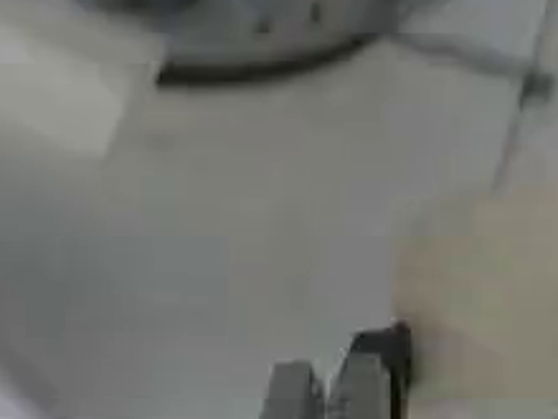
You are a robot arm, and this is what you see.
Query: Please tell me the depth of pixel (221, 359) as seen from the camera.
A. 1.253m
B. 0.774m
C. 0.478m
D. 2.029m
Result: C. 0.478m
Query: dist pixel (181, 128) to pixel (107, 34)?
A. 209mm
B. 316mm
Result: A. 209mm
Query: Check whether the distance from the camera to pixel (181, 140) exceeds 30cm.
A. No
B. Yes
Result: B. Yes
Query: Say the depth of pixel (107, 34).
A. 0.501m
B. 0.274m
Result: B. 0.274m
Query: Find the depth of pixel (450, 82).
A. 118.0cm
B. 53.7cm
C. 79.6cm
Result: B. 53.7cm
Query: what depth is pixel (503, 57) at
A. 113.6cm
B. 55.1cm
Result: B. 55.1cm
